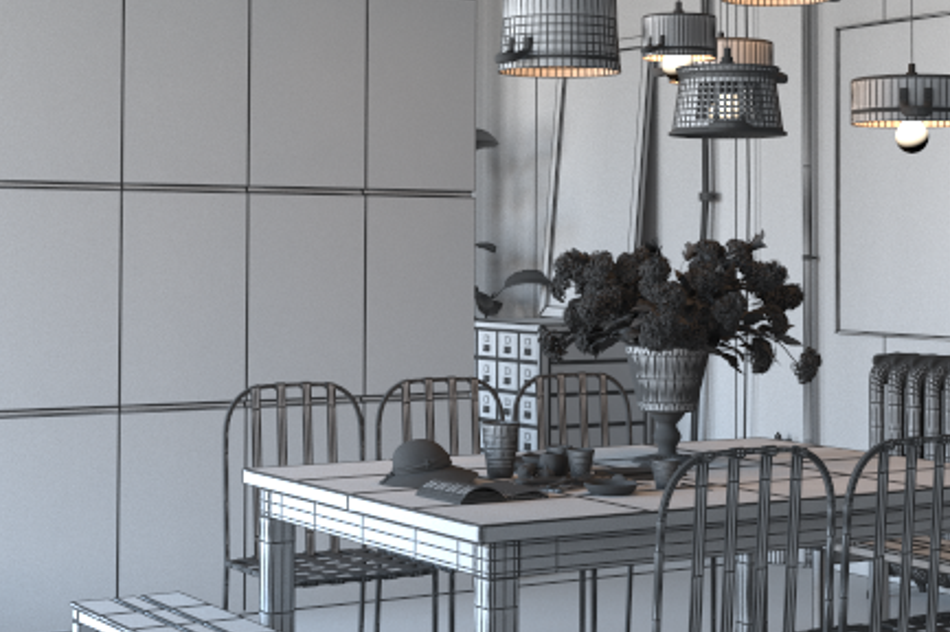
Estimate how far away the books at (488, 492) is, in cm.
465.6
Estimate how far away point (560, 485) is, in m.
4.92
